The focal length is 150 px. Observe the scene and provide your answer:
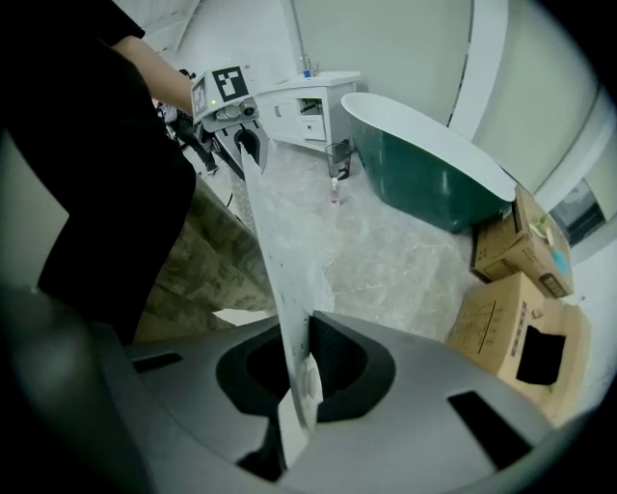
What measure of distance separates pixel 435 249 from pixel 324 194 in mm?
1017

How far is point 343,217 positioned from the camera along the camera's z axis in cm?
113.7

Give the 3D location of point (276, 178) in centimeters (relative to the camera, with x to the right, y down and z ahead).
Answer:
(-35.7, -67.3, 148.1)

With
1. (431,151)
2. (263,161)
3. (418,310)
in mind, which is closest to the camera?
(263,161)

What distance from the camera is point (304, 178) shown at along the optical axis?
1.42 metres

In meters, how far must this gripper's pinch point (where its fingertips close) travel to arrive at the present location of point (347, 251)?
0.94

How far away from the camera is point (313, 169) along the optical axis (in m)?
1.47

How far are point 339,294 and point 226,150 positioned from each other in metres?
0.90

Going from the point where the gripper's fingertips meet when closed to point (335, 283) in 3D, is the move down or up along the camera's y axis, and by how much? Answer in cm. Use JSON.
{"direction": "down", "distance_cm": 21.7}

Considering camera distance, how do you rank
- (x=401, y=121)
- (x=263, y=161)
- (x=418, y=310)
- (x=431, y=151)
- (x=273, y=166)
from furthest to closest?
(x=273, y=166) > (x=401, y=121) > (x=418, y=310) > (x=431, y=151) > (x=263, y=161)

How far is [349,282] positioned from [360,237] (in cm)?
33.7

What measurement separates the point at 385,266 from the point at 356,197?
0.64 m

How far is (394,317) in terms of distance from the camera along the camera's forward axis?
76.5 centimetres

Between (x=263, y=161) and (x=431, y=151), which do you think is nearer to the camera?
(x=263, y=161)

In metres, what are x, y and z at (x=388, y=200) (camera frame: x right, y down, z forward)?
(0.637, -0.336, 1.081)

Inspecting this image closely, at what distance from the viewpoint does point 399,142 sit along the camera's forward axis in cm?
61.9

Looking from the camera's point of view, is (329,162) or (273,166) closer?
(329,162)

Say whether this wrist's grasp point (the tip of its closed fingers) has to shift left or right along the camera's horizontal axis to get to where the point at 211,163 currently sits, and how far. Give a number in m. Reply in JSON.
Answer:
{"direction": "left", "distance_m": 1.349}

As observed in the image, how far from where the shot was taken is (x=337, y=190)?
1067 millimetres

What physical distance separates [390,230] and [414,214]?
258 mm

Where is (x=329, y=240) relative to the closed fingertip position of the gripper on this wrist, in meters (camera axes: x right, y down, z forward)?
(0.152, -0.060, 0.959)

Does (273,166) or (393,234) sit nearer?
(393,234)

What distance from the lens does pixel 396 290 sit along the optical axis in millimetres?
834

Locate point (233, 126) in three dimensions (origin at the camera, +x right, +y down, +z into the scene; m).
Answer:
(-0.134, -0.203, 0.203)

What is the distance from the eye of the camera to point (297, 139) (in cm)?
140.8

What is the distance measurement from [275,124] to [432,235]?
6.360 ft

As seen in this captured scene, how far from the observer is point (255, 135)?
225mm
